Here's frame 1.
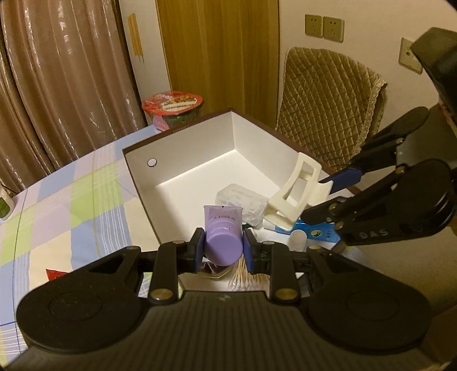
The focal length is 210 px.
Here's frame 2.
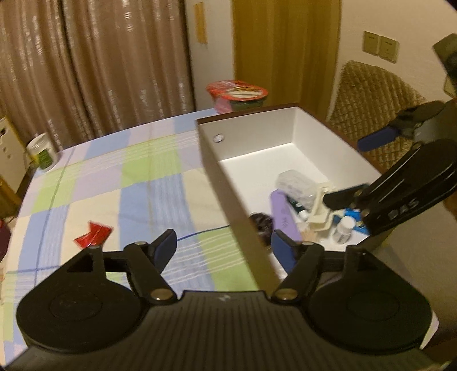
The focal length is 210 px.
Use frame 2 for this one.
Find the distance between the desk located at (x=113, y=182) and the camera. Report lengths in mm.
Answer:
453 mm
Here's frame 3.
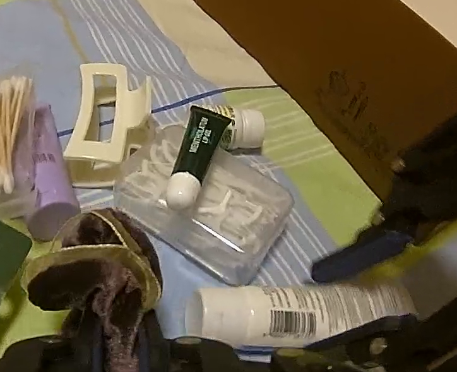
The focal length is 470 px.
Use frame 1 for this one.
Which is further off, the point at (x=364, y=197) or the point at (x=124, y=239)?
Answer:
the point at (x=124, y=239)
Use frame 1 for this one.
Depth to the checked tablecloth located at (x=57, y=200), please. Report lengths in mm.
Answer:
436 mm
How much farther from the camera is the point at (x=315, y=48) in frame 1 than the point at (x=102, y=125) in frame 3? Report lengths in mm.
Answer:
336 mm
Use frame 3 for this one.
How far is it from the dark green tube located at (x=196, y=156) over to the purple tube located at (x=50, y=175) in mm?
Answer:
73 mm
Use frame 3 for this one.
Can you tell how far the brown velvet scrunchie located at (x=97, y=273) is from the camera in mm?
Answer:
139 mm
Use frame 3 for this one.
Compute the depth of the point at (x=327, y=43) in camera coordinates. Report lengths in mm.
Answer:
308 mm
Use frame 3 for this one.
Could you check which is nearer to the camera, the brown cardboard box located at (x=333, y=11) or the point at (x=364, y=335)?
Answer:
the point at (x=364, y=335)
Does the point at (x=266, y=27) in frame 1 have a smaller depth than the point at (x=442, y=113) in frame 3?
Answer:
no
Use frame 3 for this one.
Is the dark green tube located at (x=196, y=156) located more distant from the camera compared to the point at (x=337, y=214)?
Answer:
no
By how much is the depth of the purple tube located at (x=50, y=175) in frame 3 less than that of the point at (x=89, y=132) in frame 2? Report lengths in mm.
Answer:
1103 mm
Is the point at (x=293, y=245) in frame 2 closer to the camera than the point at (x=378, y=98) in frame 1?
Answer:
yes
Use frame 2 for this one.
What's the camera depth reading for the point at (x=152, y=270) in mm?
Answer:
72 mm
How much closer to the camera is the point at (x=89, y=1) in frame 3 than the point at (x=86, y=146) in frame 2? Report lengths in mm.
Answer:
200 mm
